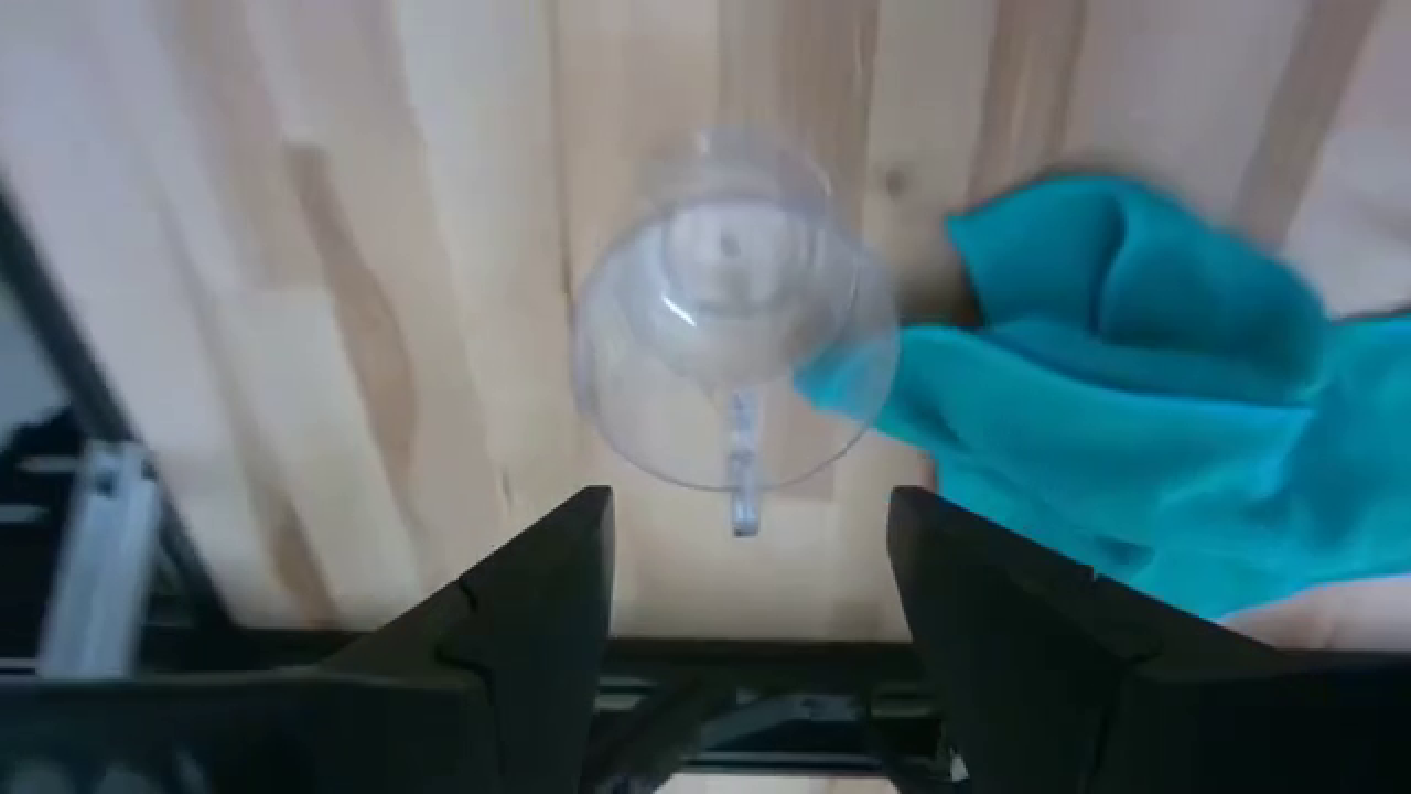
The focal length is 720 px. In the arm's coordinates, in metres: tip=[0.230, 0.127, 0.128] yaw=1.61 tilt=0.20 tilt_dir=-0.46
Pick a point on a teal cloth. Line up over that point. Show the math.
Teal cloth: pixel (1147, 398)
Going straight down, the gripper lands at: (777, 232)
Offset right in the picture ≈ 0.106 m
Offset up in the picture ≈ -0.029 m
Picture right, in the arm's axes = (cos(yaw), sin(yaw)) = (cos(1.61), sin(1.61)) = (-0.039, 0.999)
Picture up, in the arm's axes = (-sin(yaw), cos(yaw)) = (-0.999, -0.039)
Move = offset right × picture right + offset up × picture up = 0.106 × (-0.039, 0.999) + (-0.029) × (-0.999, -0.039) = (0.025, 0.107) m
Target = tip + move = (0.230, 0.127) + (0.025, 0.107) = (0.255, 0.234) m
Length of the move = √(0.025² + 0.107²) = 0.110 m
Lined up already (within 0.02 m)? 0.110 ≥ 0.02, so no
